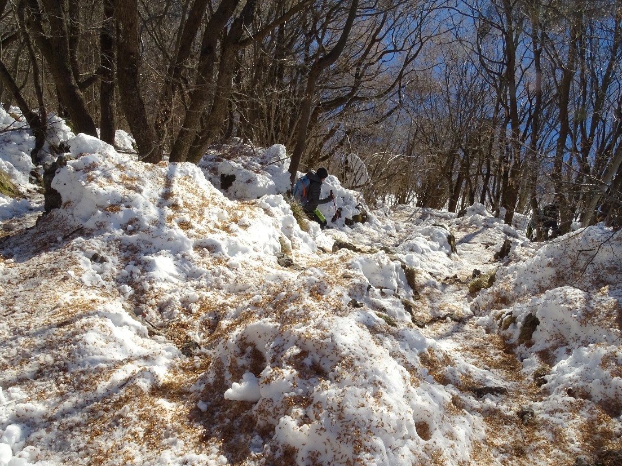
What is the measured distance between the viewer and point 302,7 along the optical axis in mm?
6320

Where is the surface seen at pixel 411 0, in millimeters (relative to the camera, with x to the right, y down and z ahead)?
(2753, -6355, 11875)

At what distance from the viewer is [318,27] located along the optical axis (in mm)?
12569

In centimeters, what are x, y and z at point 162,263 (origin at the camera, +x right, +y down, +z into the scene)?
(-154, 33, 439)

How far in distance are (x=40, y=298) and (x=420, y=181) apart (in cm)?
1788

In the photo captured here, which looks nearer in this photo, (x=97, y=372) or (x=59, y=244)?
(x=97, y=372)

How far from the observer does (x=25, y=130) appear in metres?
7.22

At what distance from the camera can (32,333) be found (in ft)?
10.6

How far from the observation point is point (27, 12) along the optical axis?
6080 mm

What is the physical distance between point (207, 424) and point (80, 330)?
4.34 feet

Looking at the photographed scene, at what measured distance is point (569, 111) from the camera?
14466mm

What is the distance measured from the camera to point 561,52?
38.0ft

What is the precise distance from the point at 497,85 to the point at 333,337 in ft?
47.7

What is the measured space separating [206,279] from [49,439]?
6.95 feet

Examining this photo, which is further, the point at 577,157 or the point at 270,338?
the point at 577,157

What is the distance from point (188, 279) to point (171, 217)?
0.95 meters

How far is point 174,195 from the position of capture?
525 cm

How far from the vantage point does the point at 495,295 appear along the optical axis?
5.11 m

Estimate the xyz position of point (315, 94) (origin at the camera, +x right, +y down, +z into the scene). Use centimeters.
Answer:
(12, -357, 1113)

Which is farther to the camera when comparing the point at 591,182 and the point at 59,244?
the point at 591,182

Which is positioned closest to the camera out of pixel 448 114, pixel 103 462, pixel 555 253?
pixel 103 462

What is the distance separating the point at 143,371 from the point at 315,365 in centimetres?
127

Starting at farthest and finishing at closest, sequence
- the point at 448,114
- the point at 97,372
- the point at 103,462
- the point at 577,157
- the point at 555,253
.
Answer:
the point at 448,114 → the point at 577,157 → the point at 555,253 → the point at 97,372 → the point at 103,462
